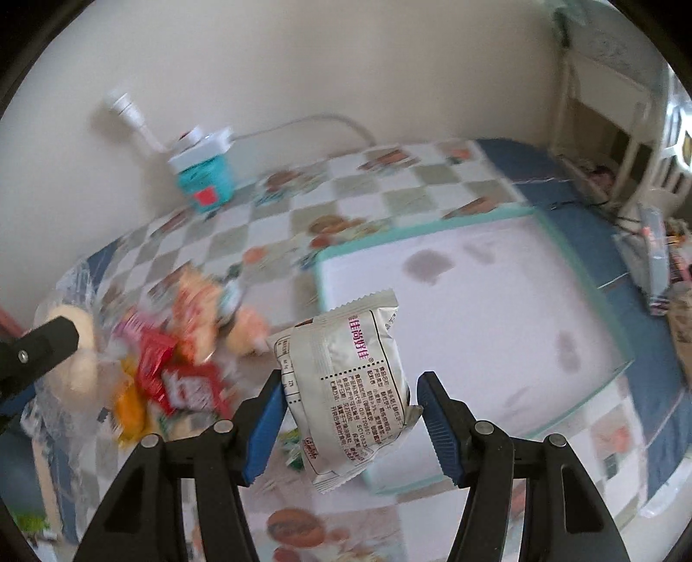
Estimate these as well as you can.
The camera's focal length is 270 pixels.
Find the real distance, not the image one, between the point at <213, 211> and the point at <153, 387>. Answer: About 32.5 cm
I need to know if the point at <434, 502> is closer than 6.6 cm to the camera. (yes/no) Answer: No
What is the depth value of the point at <341, 205>? Answer: About 35.4 cm
What's the distance from my viewpoint to the point at <439, 261>? Answer: About 27.8 cm
What is the depth value of the point at <213, 211>? Answer: About 40.9 cm
Which is at a greater distance from the camera, the point at <246, 507> or the point at <153, 387>? Answer: The point at <153, 387>
Give me the range from the camera to the point at <510, 168>. Answer: About 36.9 cm
What's the spatial distance between the point at <510, 168> and the point at <246, 507>? Answer: About 60.4 cm
